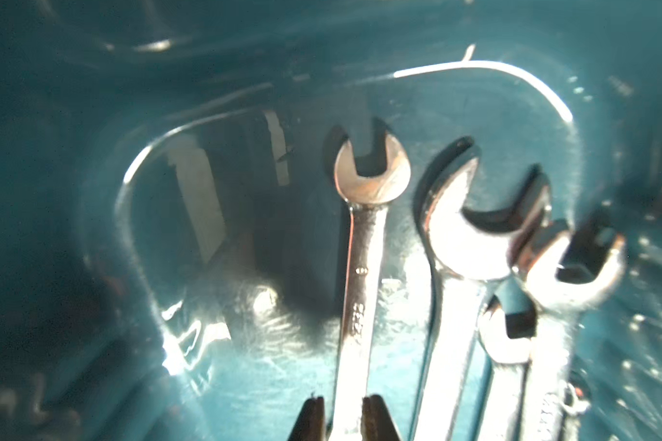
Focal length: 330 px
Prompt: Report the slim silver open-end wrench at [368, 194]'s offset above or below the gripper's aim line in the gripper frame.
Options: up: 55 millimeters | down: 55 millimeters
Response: up: 55 millimeters

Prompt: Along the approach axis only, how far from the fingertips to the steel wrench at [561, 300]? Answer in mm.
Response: 12 millimeters

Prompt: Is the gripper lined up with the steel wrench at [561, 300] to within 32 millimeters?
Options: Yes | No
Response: No

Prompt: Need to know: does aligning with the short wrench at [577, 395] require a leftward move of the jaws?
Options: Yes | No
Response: No

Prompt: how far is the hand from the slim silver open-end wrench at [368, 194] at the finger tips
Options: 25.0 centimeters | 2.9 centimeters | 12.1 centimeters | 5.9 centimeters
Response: 5.9 centimeters

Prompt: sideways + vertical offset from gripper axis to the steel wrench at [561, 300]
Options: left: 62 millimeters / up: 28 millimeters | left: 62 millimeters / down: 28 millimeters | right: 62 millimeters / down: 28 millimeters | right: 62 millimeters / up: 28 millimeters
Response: right: 62 millimeters / up: 28 millimeters

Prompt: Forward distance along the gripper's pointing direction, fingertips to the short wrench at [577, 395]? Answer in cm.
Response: 1.3 centimeters

